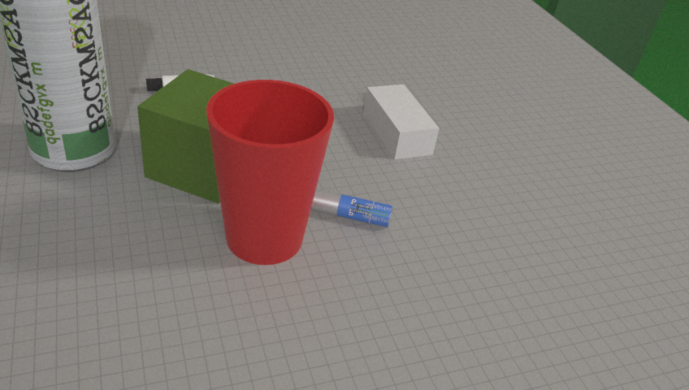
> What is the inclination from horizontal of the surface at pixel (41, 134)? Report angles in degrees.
90 degrees
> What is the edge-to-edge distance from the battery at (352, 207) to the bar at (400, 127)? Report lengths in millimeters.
66 millimetres
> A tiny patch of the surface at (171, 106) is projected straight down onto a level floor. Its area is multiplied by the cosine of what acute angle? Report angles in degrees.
0 degrees
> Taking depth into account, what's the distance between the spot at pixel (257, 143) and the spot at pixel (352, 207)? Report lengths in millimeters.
109 millimetres
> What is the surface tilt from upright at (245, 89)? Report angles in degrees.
7 degrees
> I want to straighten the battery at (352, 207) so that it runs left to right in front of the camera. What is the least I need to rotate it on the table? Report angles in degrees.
12 degrees
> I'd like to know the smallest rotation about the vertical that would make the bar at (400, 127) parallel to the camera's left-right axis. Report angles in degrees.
70 degrees
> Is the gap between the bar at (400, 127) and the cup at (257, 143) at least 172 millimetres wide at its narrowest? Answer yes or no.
no
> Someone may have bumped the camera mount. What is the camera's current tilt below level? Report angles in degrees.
39 degrees
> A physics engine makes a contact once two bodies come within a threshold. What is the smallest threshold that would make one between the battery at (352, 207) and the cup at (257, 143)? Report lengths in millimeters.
13 millimetres
